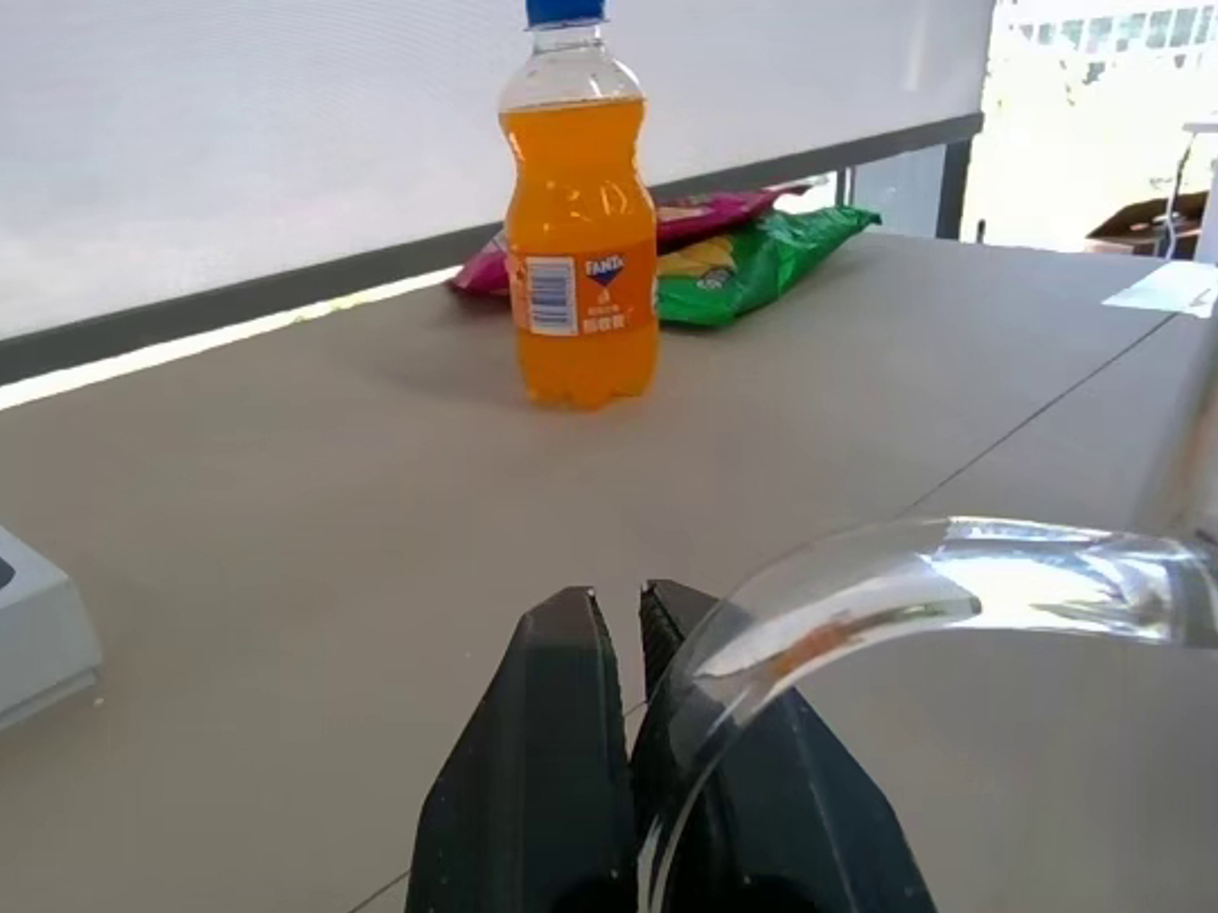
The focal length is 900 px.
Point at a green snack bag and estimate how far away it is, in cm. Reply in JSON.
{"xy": [738, 271], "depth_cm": 49.7}
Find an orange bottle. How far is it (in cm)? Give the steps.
Pixel: (583, 215)
Edges: (511, 206), (651, 200)
Apparent size = sqrt((651 - 511)^2 + (206 - 200)^2) = 140 px
Physical size: about 5.8 cm
Distance from the camera = focal length * physical size / apparent size = 900 * 5.8 / 140 = 37.3 cm
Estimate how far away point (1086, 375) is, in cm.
39.1
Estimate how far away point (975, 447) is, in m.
0.33
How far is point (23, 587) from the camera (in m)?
0.23
